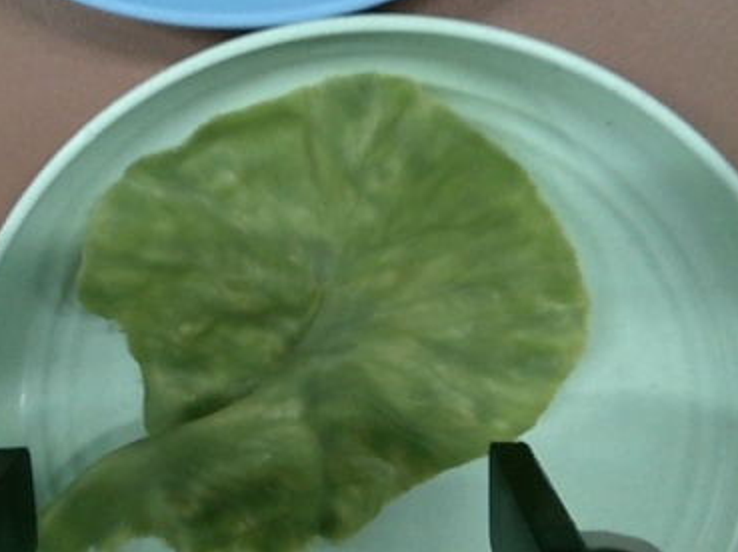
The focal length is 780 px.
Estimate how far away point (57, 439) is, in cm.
19.0
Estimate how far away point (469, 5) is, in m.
0.184
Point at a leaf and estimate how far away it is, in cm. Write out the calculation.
Position in the image: (343, 291)
Edges: (161, 152), (375, 513)
Apparent size = sqrt((375 - 161)**2 + (513 - 152)**2) = 420 px
Actual size ~ 10.0 cm
Distance = focal length * actual size / apparent size = 780 * 10.0 / 420 = 18.6 cm
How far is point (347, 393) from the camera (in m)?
0.183
